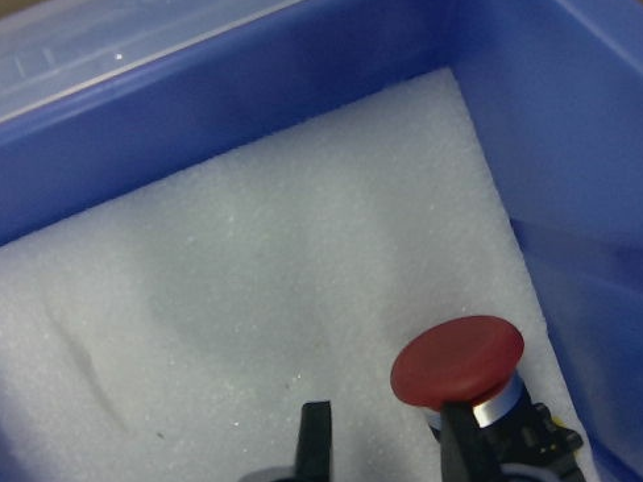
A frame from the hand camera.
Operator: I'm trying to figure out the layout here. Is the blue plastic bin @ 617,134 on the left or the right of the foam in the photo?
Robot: right
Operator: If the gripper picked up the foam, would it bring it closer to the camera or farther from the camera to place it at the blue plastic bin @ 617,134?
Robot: closer
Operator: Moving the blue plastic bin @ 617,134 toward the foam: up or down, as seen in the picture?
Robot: down
